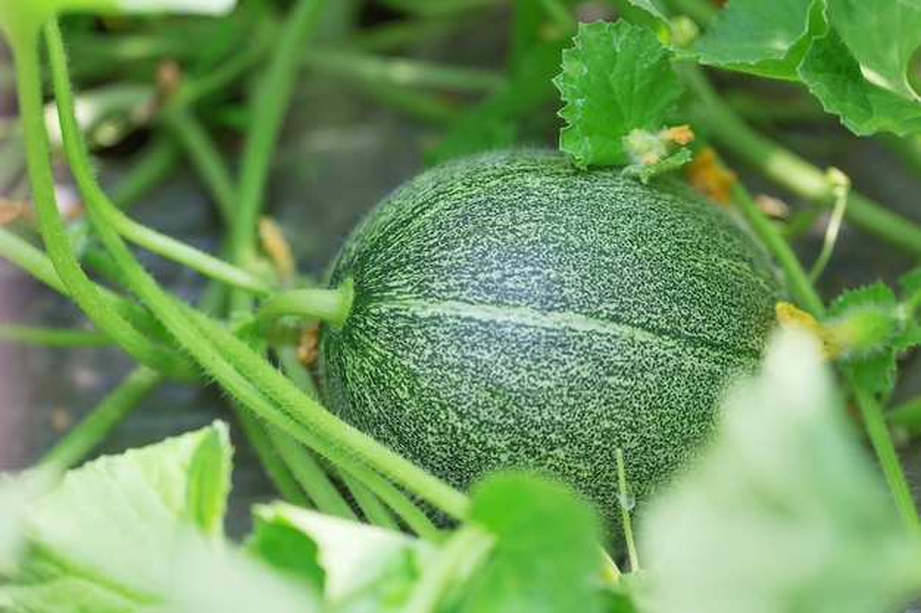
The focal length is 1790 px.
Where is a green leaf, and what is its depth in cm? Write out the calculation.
Position in the image: (612, 91)
Endpoints: (584, 168), (636, 28)
Size in pixels = √((636 − 584)² + (168 − 28)²) = 149 px
Real size ≈ 4.9 cm
Distance from the camera = focal length × real size ÷ size in pixels = 1790 × 4.9 ÷ 149 = 58.9 cm
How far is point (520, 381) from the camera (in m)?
0.554
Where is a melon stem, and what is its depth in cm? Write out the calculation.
Position in the image: (308, 306)
Endpoints: (256, 313), (352, 300)
Size in pixels = √((352 − 256)² + (313 − 300)²) = 97 px
Real size ≈ 3.2 cm
Distance from the camera = focal length × real size ÷ size in pixels = 1790 × 3.2 ÷ 97 = 59.1 cm
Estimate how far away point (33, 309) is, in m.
0.771
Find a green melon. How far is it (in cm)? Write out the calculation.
Position in the image: (546, 322)
Endpoints: (321, 327), (771, 318)
Size in pixels = √((771 − 321)² + (327 − 318)²) = 450 px
Real size ≈ 14.3 cm
Distance from the camera = focal length × real size ÷ size in pixels = 1790 × 14.3 ÷ 450 = 56.9 cm
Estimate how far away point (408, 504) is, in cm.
54.2
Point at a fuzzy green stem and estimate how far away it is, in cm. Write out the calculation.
Position in the image: (58, 230)
Endpoints: (11, 41), (152, 368)
Size in pixels = √((152 − 11)² + (368 − 41)²) = 356 px
Real size ≈ 10.8 cm
Distance from the camera = focal length × real size ÷ size in pixels = 1790 × 10.8 ÷ 356 = 54.3 cm
